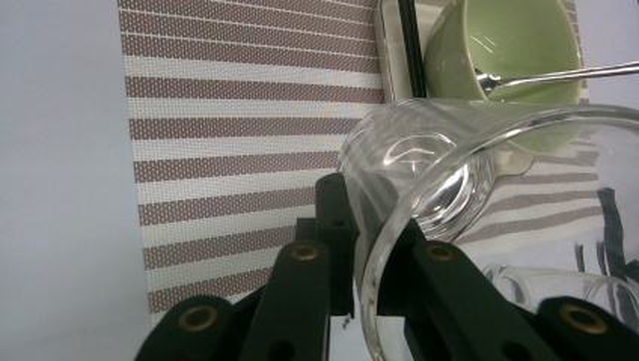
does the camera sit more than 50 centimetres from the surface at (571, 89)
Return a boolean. False
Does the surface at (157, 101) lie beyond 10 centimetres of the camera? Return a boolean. True
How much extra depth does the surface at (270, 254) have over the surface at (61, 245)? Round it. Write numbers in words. Four centimetres.
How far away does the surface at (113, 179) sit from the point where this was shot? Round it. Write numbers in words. Seventeen centimetres.
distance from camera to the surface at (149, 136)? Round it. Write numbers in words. Seventeen centimetres.
